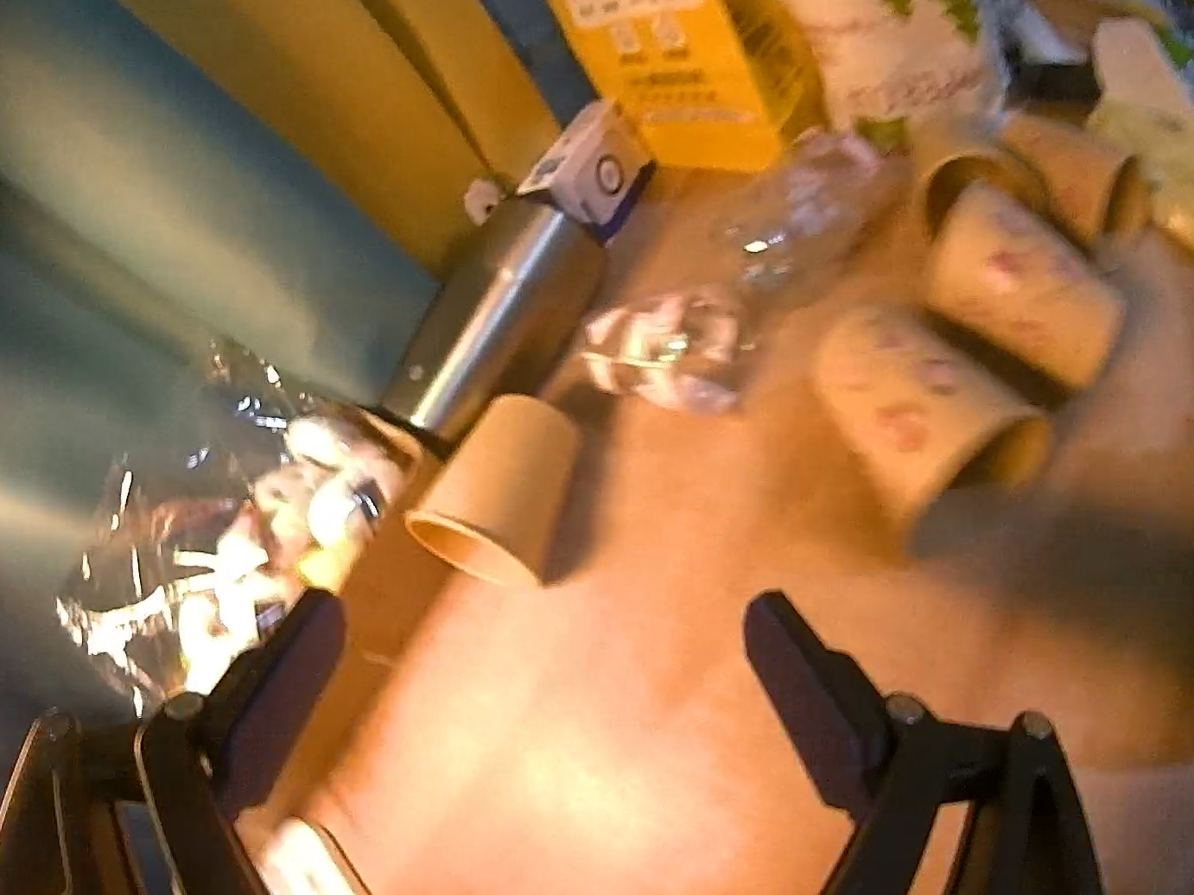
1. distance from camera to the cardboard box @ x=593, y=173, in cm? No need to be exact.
35cm.
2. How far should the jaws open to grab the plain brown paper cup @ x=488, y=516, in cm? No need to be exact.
6cm.
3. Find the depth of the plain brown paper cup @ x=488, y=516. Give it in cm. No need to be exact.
22cm.
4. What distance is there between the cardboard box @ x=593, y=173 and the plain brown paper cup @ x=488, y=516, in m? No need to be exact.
0.27m.
